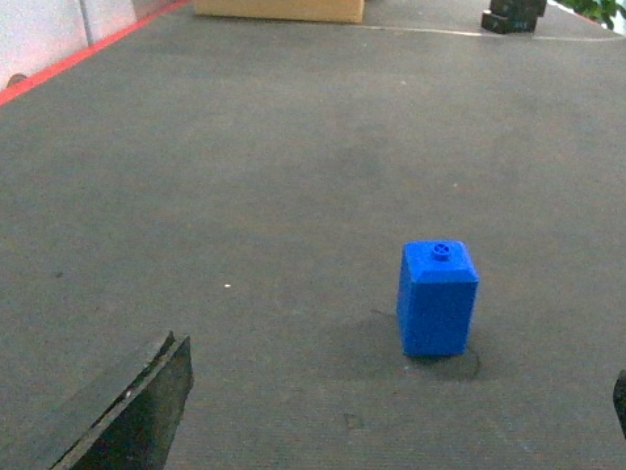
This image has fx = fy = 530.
[INFO] closer to camera (the point at (166, 344) vs the point at (331, 293)): the point at (166, 344)
[INFO] the point at (319, 306) camera depth: 0.42 m
[INFO] the point at (301, 159) compared to the point at (504, 387), nearer: the point at (504, 387)
[INFO] the point at (331, 210) z-depth: 0.55 m
[INFO] the point at (26, 108) depth estimate: 0.81 m
